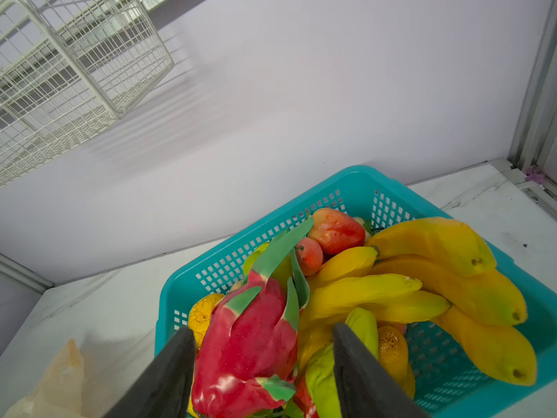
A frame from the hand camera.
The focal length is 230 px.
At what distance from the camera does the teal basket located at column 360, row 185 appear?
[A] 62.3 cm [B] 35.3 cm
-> [B]
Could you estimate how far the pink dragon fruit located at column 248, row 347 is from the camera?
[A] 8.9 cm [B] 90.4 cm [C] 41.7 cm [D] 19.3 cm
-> [D]
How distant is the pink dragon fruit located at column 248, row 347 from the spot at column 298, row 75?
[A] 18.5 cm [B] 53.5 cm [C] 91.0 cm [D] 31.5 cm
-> [D]
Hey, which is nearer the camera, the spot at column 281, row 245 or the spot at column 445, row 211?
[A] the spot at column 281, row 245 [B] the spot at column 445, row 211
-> [A]
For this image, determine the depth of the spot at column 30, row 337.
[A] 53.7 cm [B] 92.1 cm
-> [A]
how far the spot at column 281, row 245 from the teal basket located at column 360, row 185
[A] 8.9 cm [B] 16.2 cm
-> [B]
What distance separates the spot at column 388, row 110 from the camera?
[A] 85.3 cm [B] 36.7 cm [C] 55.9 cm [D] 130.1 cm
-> [B]
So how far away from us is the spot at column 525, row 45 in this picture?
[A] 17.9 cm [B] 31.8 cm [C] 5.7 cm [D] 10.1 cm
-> [B]
